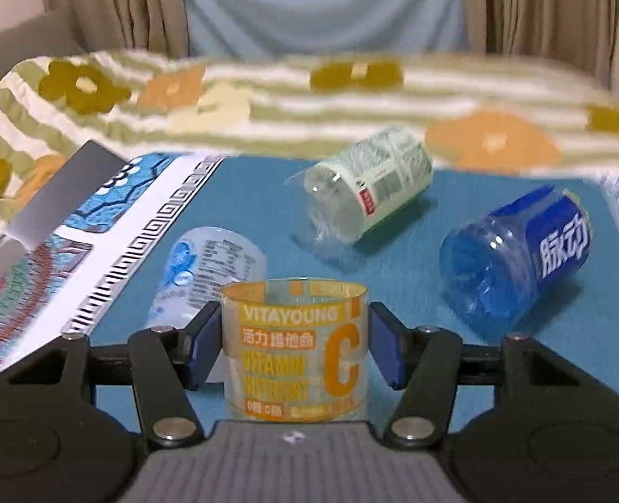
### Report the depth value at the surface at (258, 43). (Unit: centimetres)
148.0

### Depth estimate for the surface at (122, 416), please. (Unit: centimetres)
20.0

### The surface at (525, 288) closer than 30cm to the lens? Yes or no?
Yes

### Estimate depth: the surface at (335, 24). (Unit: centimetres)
137.6

